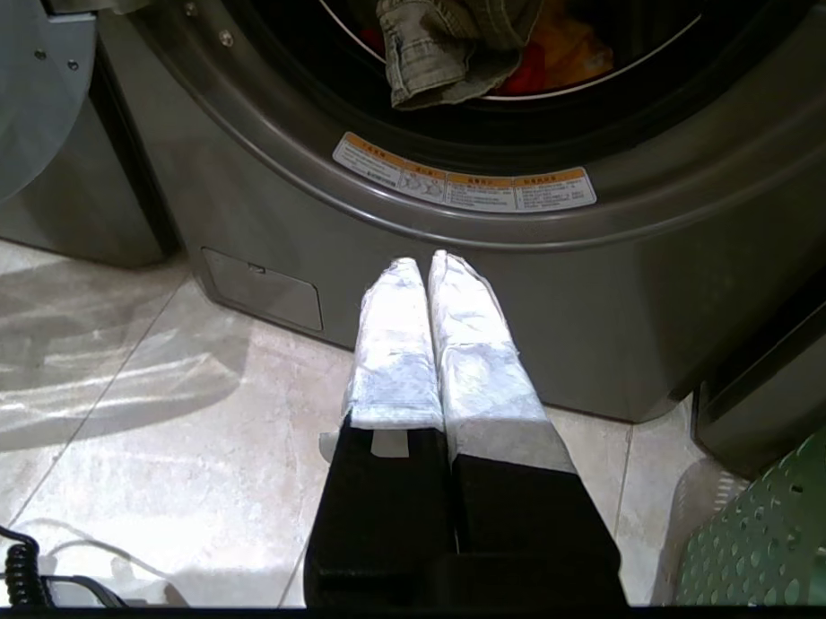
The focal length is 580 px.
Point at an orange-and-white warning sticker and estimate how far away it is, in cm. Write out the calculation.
Position in the image: (552, 191)
Opposite edges: (334, 159), (595, 199)
Span in pixels = sqrt((595 - 334)**2 + (199 - 159)**2) = 264 px
Physical span ~ 23.9 cm
Depth = focal length * physical span / span in pixels = 580 * 23.9 / 264 = 52.5 cm
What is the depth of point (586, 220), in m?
0.500
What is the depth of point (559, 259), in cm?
53.0
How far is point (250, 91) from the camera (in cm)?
52.5
